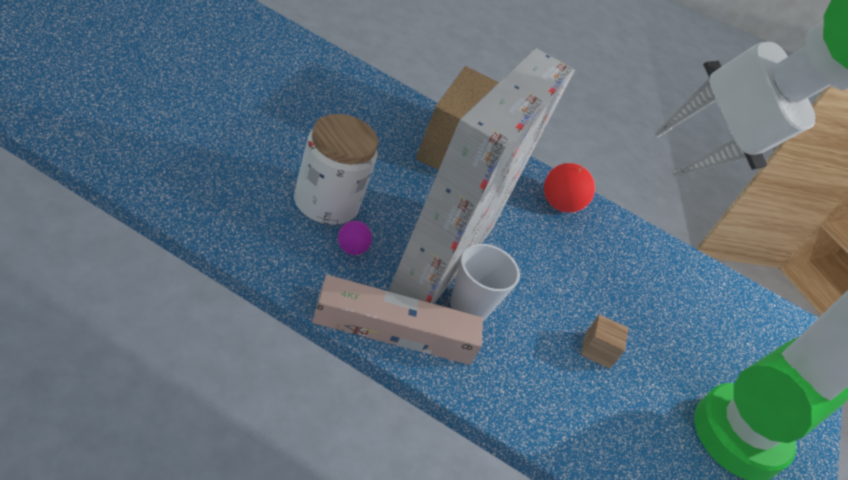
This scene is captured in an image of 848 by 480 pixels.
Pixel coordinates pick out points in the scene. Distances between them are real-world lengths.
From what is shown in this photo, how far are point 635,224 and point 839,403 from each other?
1.370 feet

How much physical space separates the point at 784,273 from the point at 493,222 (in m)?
1.833

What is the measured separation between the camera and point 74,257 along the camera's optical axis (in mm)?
1761

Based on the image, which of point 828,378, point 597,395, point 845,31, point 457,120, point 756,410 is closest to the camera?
point 845,31

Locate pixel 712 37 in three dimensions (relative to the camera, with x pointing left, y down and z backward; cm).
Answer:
(-135.6, -95.2, -365.5)

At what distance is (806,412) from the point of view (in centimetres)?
82.8

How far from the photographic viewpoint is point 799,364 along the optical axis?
0.838m

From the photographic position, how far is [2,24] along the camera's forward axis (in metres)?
1.083

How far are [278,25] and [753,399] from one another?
0.909 meters

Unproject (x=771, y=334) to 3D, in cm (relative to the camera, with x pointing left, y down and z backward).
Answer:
(-50.1, 13.6, -112.1)

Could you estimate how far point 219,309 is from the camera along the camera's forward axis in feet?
5.846

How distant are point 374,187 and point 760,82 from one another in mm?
511

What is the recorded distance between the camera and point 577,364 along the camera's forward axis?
3.182ft

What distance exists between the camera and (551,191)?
1.137m

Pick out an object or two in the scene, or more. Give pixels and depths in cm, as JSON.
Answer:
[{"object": "box", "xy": [479, 174], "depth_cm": 79.0}, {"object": "cup", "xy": [487, 273], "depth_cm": 97.6}]

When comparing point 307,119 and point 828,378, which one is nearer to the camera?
point 828,378

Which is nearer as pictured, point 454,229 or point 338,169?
point 454,229

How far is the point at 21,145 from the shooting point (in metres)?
0.948
